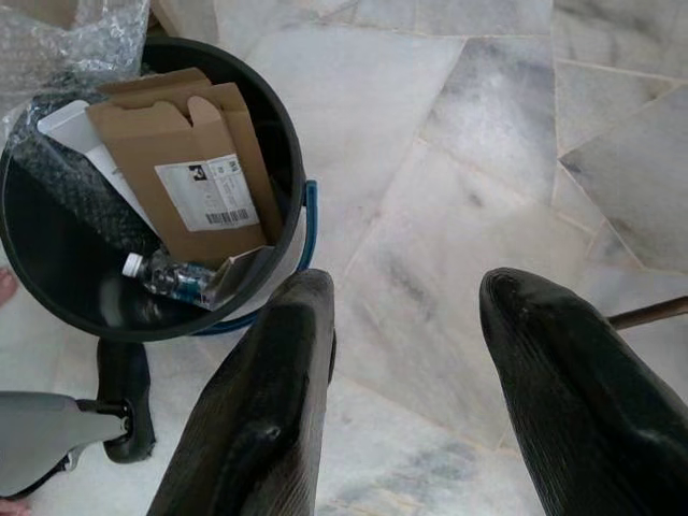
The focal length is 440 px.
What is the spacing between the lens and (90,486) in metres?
0.62

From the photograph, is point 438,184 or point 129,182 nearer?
point 129,182

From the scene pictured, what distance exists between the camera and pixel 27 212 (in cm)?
41.6

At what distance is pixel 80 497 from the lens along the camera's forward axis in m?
0.62

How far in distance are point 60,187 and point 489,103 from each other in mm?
584

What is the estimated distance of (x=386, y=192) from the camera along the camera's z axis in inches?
25.76

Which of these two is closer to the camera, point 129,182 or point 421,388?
point 129,182

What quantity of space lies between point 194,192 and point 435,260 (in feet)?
1.16

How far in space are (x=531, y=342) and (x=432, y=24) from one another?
28.61 inches

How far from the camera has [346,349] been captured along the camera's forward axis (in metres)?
0.63

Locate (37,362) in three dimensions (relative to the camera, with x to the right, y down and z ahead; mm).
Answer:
(-455, 162, 637)

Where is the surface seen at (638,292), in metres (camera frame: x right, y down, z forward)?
(0.424, 0.058, 0.629)

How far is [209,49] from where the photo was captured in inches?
15.93

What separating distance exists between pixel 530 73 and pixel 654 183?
247 millimetres

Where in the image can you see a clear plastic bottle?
[171,276]

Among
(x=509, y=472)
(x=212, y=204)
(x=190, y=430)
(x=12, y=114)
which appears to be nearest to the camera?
(x=190, y=430)

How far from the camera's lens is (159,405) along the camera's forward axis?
2.055 feet

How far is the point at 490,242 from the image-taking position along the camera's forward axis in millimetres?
642
